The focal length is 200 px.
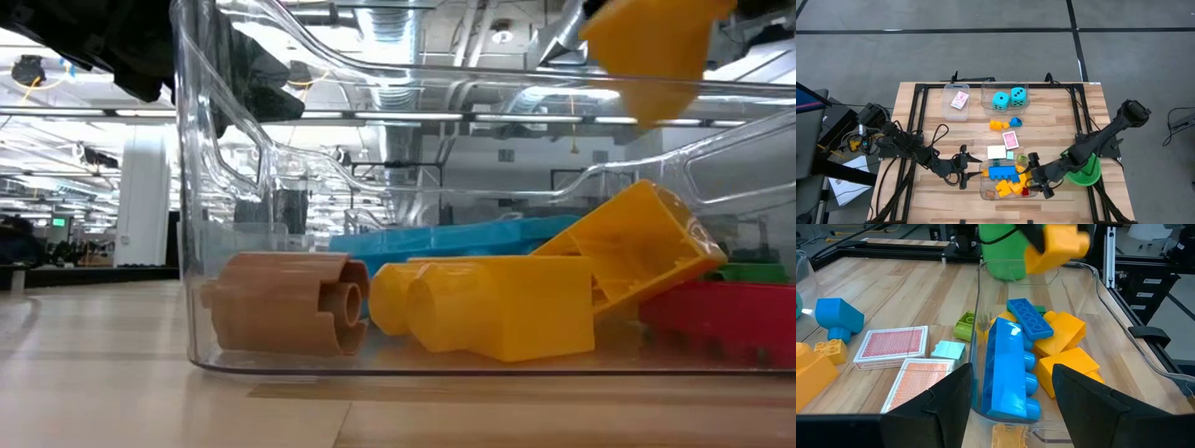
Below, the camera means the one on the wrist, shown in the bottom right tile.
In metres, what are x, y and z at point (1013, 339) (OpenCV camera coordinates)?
(0.021, 0.002, 0.250)

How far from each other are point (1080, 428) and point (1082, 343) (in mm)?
274

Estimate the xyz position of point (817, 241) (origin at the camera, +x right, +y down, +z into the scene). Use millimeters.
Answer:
(-2971, -1604, 3329)

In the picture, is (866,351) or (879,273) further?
(879,273)

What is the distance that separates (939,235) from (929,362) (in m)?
2.325

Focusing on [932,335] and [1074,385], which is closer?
[1074,385]

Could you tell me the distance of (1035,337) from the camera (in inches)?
10.04

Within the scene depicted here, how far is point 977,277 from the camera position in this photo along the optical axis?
1.655 ft

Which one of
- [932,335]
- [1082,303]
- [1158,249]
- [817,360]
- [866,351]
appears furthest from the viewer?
[1158,249]

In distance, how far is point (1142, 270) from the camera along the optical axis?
0.555 meters

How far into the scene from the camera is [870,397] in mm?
241

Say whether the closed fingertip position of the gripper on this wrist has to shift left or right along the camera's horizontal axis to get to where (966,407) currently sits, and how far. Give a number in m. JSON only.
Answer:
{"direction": "left", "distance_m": 0.023}

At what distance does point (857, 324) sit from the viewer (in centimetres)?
32.0

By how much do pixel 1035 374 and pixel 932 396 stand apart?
0.215 meters

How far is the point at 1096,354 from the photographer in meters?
0.310

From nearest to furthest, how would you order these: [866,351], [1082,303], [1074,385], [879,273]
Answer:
[1074,385] → [866,351] → [1082,303] → [879,273]

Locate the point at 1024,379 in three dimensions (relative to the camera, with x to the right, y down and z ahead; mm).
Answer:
(31, 46, 220)

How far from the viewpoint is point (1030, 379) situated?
22.8cm

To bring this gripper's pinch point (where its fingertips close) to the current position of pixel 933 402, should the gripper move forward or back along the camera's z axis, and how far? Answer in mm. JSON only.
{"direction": "back", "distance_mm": 46}

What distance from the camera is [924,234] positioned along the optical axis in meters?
3.397

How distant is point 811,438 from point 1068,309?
415 mm

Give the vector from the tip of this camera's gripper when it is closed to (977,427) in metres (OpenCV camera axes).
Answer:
(-0.031, 0.078, 0.109)

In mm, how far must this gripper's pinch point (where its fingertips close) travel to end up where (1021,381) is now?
111

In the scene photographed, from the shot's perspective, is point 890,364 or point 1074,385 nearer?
point 1074,385

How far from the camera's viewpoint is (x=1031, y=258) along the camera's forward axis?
247mm

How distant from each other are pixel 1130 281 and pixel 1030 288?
0.329m

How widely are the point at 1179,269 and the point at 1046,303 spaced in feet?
1.417
